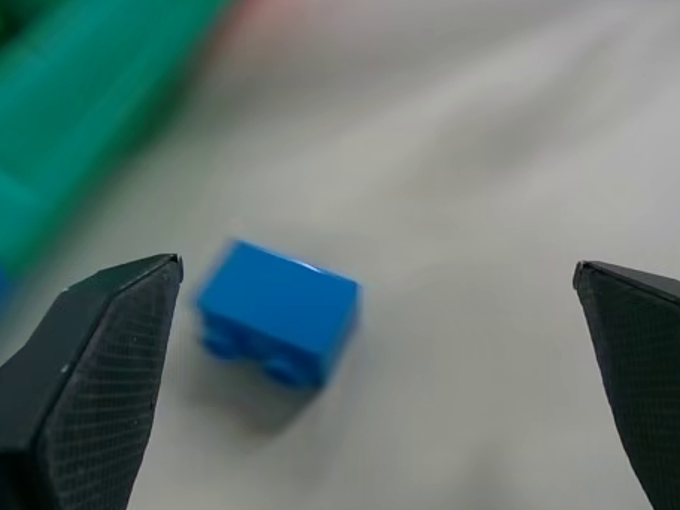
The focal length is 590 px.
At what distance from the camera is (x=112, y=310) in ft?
0.238

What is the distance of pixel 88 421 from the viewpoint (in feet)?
0.213

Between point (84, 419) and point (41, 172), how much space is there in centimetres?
10.1

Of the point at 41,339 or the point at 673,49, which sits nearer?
the point at 41,339

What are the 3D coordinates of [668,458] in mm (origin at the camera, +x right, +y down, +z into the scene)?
(41, 25, 73)

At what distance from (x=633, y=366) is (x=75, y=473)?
73mm

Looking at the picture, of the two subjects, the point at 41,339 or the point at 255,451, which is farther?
the point at 255,451

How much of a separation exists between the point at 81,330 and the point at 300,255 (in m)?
0.088

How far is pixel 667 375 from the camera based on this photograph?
75mm

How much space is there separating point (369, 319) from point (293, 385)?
2.3 centimetres

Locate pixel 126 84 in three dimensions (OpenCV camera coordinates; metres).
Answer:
(-0.062, -0.049, 0.168)

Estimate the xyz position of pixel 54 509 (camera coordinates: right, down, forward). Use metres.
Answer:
(-0.029, 0.026, 0.059)

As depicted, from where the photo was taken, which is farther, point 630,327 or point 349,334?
point 349,334

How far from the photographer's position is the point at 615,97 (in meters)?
0.184

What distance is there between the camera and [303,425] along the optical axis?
0.418ft

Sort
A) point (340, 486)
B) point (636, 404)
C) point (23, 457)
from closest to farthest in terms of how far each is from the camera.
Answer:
point (23, 457) < point (636, 404) < point (340, 486)

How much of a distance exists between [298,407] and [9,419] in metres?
0.078

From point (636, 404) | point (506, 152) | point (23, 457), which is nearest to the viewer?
point (23, 457)

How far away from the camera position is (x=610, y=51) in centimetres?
20.0

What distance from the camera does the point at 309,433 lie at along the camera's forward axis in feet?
0.413

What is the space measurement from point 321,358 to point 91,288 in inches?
2.28

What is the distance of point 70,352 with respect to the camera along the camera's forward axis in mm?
65

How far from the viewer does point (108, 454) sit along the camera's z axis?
70mm
